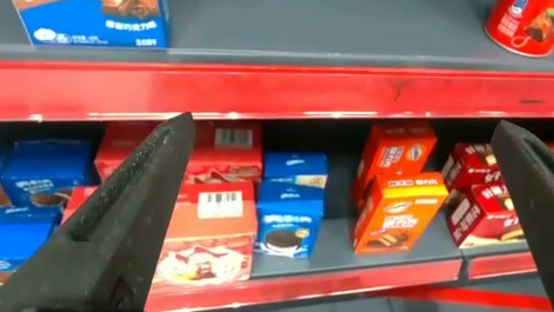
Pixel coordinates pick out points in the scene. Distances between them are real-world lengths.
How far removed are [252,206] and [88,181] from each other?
0.276 m

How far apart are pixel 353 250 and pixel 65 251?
0.638 m

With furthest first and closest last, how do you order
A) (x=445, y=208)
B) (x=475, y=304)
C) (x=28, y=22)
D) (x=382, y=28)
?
1. (x=475, y=304)
2. (x=445, y=208)
3. (x=382, y=28)
4. (x=28, y=22)

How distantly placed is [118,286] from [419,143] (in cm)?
59.0

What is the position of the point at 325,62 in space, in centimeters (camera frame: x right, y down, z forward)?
(3.9, -7.4, 30.1)

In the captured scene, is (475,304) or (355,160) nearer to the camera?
(355,160)

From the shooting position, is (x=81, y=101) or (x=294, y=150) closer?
(x=81, y=101)

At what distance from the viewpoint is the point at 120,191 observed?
96 millimetres

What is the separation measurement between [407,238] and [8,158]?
2.150ft

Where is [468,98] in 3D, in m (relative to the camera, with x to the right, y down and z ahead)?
(0.167, -0.050, 0.320)

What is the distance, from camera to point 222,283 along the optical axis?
62.1 cm

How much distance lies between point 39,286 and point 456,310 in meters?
1.155

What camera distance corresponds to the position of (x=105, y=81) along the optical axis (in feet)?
0.964

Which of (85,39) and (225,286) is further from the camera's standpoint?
(225,286)

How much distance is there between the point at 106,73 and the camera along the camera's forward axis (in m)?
0.291

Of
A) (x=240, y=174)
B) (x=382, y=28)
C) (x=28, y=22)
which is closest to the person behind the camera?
(x=28, y=22)

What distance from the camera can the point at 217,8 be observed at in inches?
13.25

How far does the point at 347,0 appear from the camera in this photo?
36.4cm

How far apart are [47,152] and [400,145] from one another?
56.4cm

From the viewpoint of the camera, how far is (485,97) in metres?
0.320

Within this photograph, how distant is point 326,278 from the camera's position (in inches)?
25.50

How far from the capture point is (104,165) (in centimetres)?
57.3

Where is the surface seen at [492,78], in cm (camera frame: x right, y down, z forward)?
(18.5, -6.7, 31.2)
